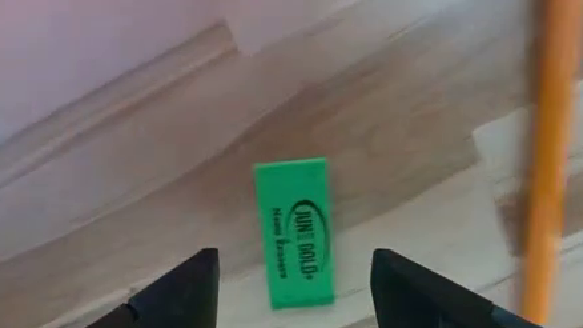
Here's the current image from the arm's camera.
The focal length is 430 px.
my fingertips and the orange pencil: how far apart? Around 3.1 inches to the orange pencil.
How far to go forward till I'm level with the green eraser? I'd say 0.9 inches.
